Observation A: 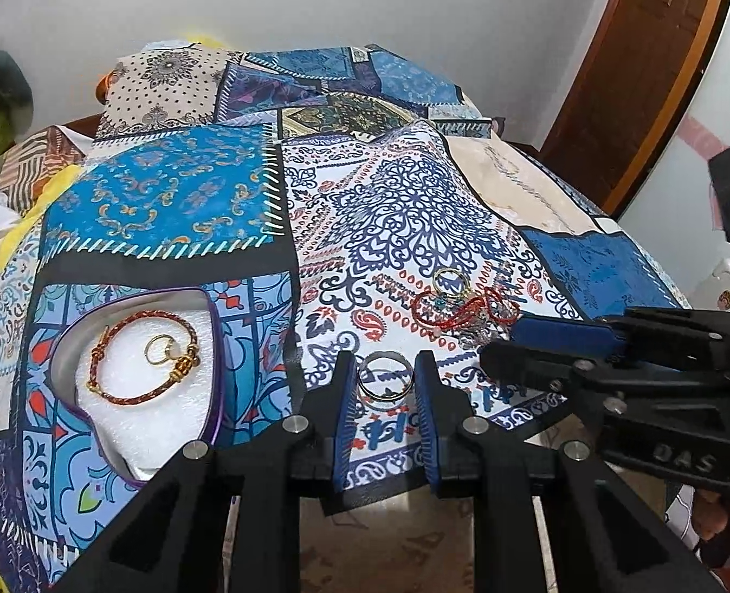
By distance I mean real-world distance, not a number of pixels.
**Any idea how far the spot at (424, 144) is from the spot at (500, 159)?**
approx. 165 mm

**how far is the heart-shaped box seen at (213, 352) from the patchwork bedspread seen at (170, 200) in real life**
approx. 171 mm

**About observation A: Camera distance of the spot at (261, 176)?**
approx. 261 mm

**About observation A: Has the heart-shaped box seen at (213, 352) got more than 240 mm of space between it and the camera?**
no

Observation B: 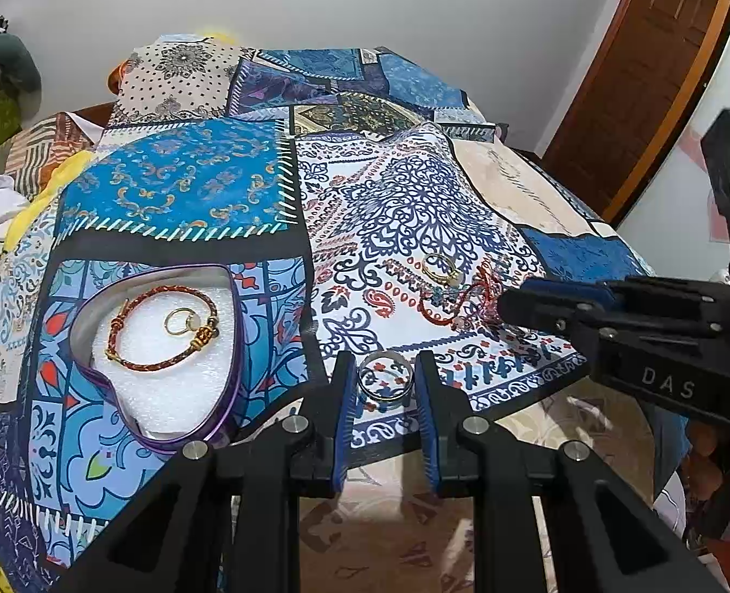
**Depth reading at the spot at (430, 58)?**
approx. 1318 mm

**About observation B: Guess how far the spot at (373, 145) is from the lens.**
approx. 319 mm

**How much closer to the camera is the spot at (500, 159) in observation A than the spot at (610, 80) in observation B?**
873 mm

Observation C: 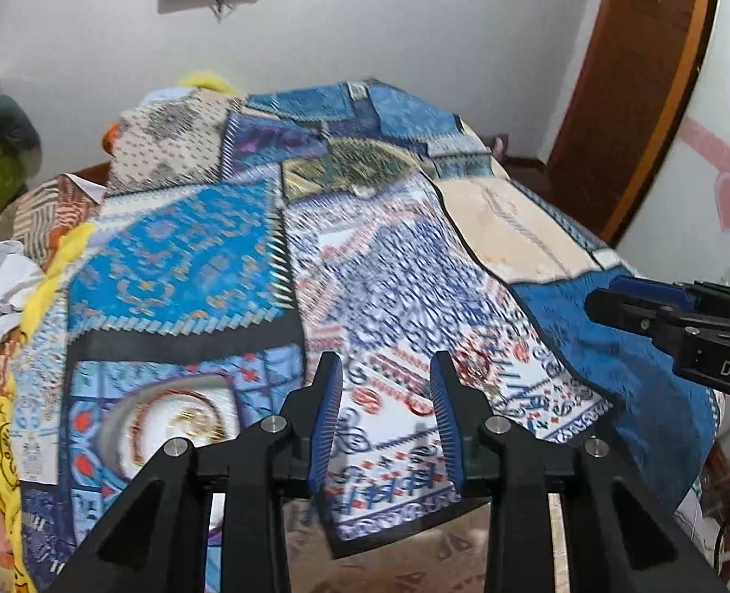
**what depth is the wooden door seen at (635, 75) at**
approx. 1024 mm

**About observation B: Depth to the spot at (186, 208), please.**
approx. 235 mm

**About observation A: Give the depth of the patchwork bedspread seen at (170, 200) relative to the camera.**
approx. 233 mm

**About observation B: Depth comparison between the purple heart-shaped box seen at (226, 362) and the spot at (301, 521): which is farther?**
the purple heart-shaped box seen at (226, 362)

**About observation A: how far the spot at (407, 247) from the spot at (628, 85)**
approx. 2016 mm

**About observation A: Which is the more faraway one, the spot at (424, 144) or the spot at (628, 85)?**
the spot at (628, 85)

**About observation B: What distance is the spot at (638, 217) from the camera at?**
approx. 928 mm

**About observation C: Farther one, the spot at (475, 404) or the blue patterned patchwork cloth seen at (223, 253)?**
the blue patterned patchwork cloth seen at (223, 253)

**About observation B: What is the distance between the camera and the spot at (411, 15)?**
approx. 1105 mm

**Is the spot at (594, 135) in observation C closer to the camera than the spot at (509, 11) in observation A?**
no

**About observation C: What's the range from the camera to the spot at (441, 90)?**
approx. 1451 mm

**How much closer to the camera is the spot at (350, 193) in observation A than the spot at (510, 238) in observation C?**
78 mm

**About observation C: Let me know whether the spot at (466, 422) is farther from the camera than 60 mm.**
yes

